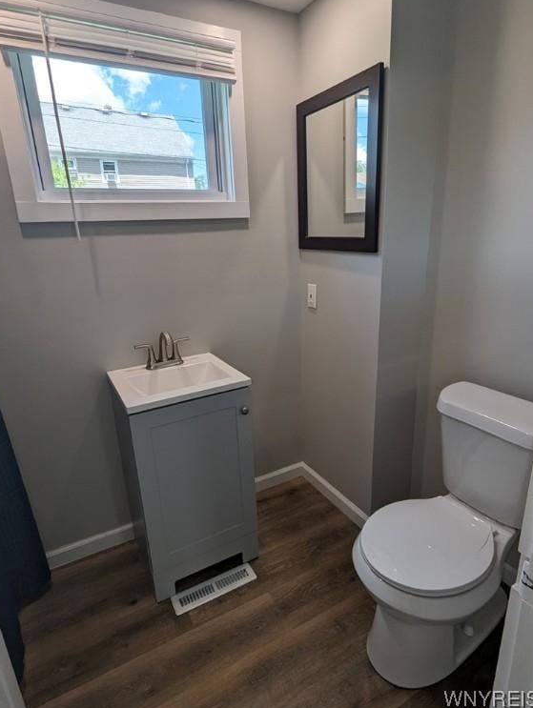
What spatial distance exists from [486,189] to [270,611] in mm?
1822

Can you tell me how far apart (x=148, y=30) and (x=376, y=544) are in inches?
80.1

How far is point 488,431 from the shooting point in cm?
129

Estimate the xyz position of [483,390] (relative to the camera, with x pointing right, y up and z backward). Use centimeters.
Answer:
(81, -14, -145)

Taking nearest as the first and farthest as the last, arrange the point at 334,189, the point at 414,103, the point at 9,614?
the point at 9,614, the point at 414,103, the point at 334,189

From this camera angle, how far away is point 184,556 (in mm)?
1589

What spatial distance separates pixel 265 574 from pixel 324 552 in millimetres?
299

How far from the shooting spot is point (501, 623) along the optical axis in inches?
57.0

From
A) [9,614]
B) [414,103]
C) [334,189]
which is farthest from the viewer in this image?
[334,189]

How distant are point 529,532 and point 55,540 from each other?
189 cm

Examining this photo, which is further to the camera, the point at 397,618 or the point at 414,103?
the point at 414,103

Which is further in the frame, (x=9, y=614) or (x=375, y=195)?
(x=375, y=195)

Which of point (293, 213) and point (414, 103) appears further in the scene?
point (293, 213)

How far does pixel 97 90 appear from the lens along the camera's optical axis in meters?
1.55

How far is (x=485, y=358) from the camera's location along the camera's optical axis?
153cm

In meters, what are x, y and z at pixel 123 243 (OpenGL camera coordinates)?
(-0.60, 0.47, -1.64)

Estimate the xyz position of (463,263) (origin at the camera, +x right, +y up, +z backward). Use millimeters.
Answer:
(797, 366, -1564)

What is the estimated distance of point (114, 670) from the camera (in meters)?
1.36

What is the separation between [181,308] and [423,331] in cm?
112

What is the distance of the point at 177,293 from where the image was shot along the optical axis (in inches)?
70.6

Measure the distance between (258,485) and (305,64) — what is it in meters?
2.17

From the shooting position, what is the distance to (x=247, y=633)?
146 centimetres

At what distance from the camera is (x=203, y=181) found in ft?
6.04
